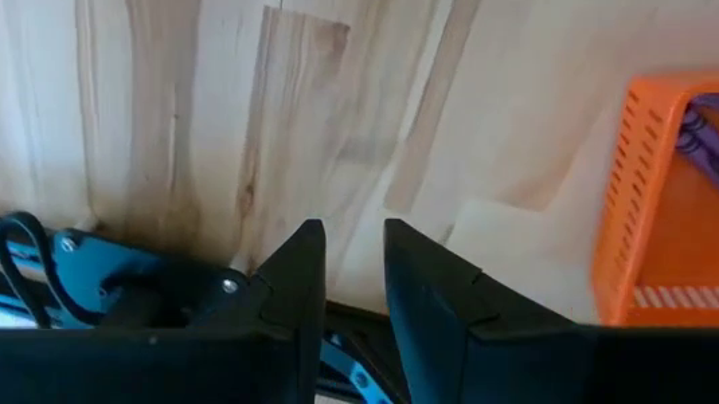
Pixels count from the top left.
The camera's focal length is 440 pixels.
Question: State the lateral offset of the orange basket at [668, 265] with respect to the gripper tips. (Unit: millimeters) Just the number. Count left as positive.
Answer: -191

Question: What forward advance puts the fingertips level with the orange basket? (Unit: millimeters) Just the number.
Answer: 117

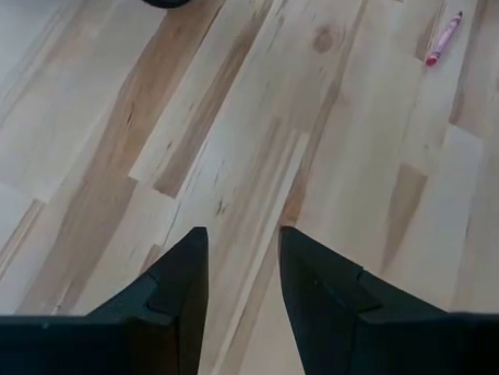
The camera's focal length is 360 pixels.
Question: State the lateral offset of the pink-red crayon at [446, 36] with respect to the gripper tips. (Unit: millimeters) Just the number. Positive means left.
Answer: -253

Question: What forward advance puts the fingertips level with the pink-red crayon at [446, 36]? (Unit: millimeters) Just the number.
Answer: 336

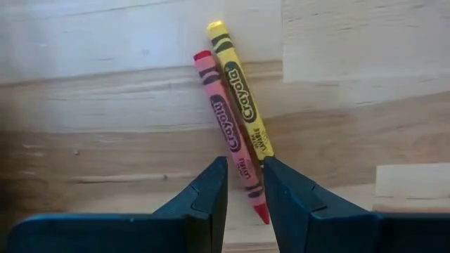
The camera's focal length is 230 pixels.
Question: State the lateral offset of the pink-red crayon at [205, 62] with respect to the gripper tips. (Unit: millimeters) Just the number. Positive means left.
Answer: 20

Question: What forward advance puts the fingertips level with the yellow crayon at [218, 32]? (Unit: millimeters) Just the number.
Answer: 14

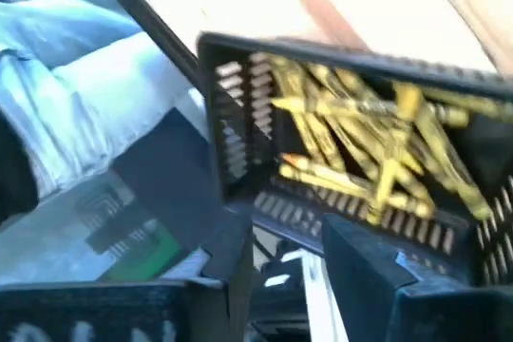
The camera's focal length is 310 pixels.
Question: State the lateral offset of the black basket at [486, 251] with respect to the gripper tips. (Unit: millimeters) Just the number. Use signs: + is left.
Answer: -101

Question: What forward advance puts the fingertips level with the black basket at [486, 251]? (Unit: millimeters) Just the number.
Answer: 35

